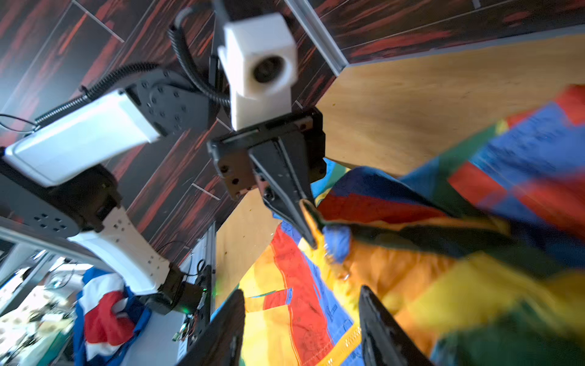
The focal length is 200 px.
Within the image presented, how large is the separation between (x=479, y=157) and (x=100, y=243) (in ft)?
1.810

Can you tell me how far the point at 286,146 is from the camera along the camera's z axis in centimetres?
15.3

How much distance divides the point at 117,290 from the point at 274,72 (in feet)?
3.461

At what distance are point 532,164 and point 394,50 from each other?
1.439ft

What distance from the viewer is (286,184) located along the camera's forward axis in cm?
14.3

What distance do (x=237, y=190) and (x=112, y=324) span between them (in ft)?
3.088

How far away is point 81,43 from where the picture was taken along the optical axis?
54.0 cm

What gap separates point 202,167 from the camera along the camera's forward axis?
73.3 cm

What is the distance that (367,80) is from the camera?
52.5cm

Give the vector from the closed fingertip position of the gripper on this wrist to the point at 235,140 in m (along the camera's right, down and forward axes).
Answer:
(-0.046, -0.081, 0.064)

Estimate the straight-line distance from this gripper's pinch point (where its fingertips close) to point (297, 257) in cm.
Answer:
28.4

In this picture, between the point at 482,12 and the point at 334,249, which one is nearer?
the point at 334,249

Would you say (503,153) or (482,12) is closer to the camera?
(503,153)

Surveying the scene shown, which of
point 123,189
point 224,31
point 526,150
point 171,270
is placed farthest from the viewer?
point 123,189

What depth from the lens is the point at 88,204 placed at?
308 millimetres

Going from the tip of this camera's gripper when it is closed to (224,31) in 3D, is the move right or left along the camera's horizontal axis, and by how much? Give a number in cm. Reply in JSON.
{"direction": "left", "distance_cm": 3.7}

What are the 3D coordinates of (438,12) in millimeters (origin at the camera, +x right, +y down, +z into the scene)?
(257, -281, 364)

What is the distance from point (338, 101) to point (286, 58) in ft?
1.683

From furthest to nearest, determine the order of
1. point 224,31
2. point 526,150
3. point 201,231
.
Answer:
point 201,231
point 526,150
point 224,31

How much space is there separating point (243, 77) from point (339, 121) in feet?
1.467

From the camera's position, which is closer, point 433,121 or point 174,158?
point 433,121

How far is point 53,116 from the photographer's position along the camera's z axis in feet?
0.740

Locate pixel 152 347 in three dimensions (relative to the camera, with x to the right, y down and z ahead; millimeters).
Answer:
(-432, 470, 624)

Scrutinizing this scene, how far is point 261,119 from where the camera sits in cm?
16.8

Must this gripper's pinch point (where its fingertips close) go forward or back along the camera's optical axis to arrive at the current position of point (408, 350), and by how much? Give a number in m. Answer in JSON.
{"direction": "back", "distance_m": 0.035}

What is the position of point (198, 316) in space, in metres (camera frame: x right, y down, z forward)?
(-0.235, 0.309, 0.505)

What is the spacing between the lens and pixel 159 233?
0.781m
